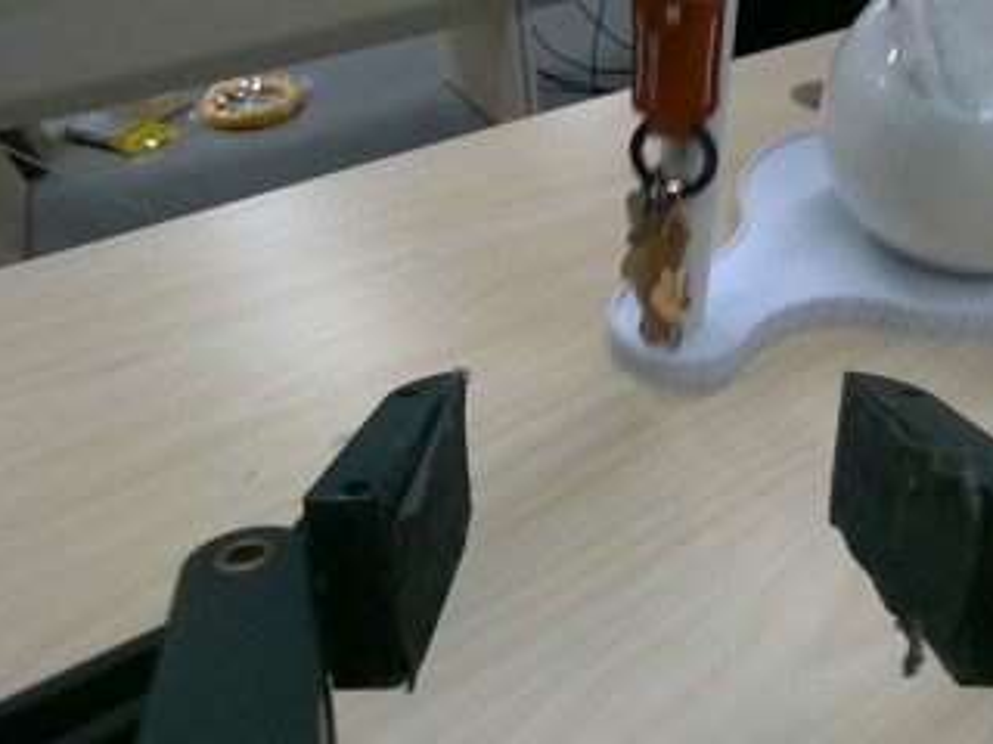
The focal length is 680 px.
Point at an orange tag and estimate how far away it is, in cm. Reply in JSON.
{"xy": [687, 94], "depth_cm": 19.5}
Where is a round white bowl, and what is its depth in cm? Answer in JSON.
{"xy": [954, 181], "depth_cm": 23.4}
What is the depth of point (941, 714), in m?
0.18
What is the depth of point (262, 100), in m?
1.89
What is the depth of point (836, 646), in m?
0.19
